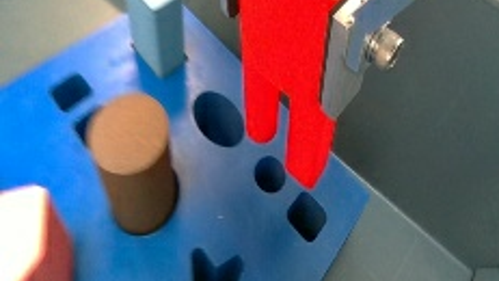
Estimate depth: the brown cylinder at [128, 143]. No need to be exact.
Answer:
17 cm
